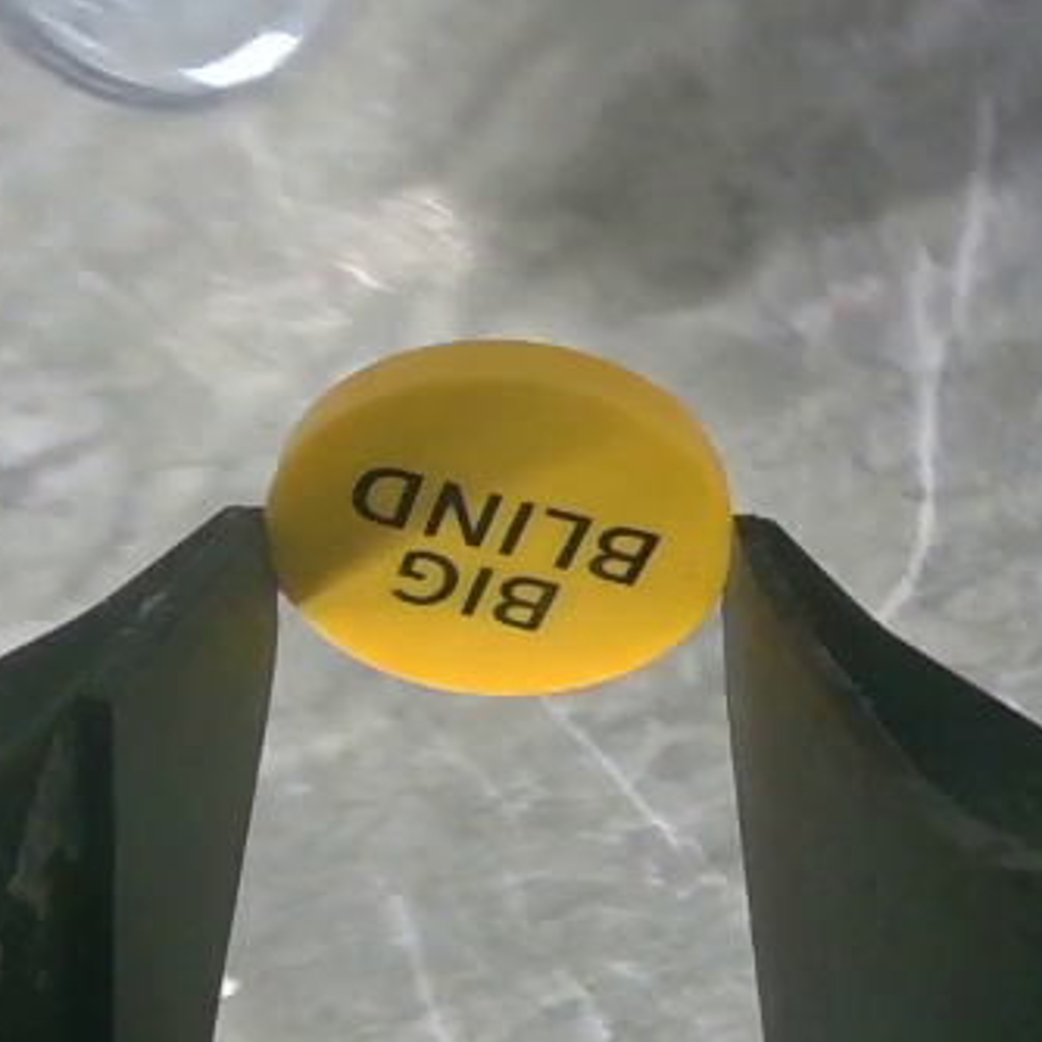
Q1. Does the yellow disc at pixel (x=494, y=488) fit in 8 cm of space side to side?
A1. yes

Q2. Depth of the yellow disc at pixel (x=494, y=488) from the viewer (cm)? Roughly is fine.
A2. about 14 cm

